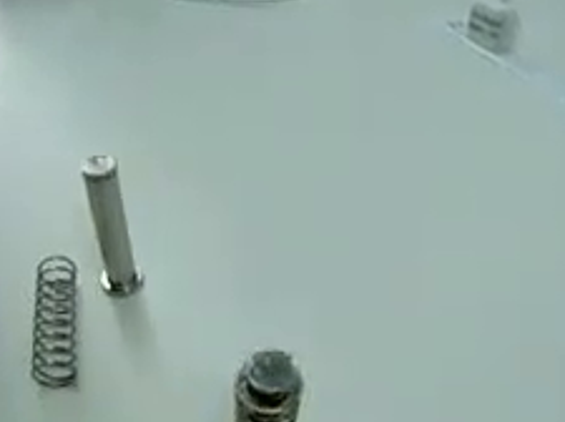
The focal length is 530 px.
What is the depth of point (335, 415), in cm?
16.5
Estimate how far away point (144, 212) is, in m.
0.240
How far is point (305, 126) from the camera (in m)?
0.299
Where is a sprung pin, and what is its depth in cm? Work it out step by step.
Location: (267, 415)
Endpoints: (234, 418), (297, 418)
Size in the image = 297 − 234 = 63 px
Real size ≈ 1.5 cm
Distance from the camera = focal length × real size / size in the image = 530 × 1.5 / 63 = 12.6 cm
